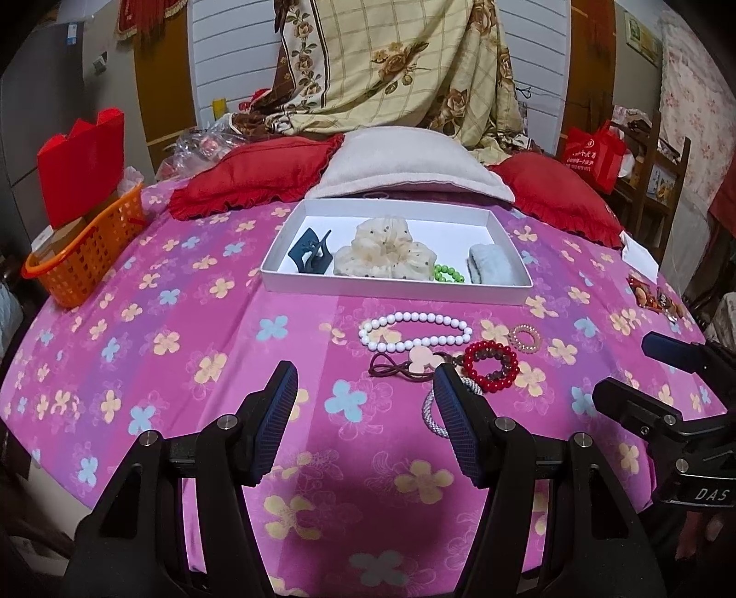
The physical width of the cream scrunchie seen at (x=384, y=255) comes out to 11.0 centimeters.
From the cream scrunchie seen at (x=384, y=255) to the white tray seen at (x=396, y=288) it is 5.1 centimeters.
